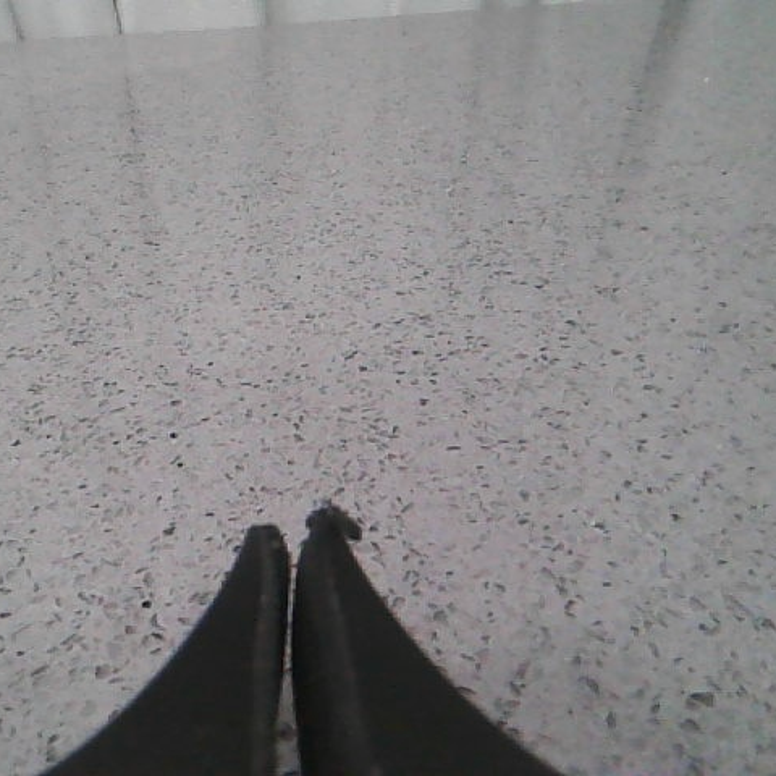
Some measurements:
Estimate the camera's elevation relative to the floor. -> It's 134 mm up.
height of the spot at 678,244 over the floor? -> It's 0 mm up.
